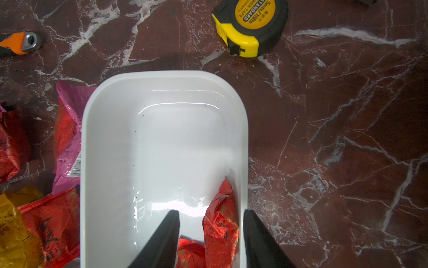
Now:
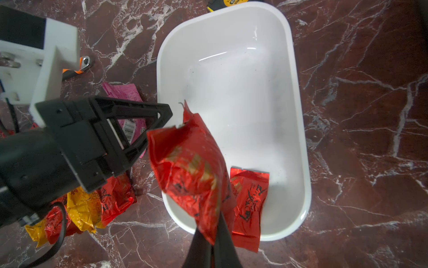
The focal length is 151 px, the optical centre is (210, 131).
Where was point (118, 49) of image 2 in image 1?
[82, 33]
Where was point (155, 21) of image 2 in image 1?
[138, 7]
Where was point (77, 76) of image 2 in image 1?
[17, 56]
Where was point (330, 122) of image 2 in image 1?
[329, 185]
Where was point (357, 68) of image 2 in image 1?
[367, 132]
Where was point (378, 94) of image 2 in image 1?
[381, 165]
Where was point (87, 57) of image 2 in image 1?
[32, 35]
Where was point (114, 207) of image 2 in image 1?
[64, 253]
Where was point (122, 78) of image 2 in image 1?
[85, 76]
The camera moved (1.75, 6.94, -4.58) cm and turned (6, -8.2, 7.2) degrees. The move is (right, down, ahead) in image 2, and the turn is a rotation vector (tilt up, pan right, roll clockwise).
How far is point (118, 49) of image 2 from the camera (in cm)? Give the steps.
Same point in image 1: (82, 33)
Lens distortion: small, but non-square pixels can throw off triangulation
Estimated depth ≈ 31.0 cm
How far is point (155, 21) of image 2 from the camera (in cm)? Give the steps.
Same point in image 1: (138, 7)
Lens distortion: small, but non-square pixels can throw off triangulation
Estimated depth ≈ 28.9 cm
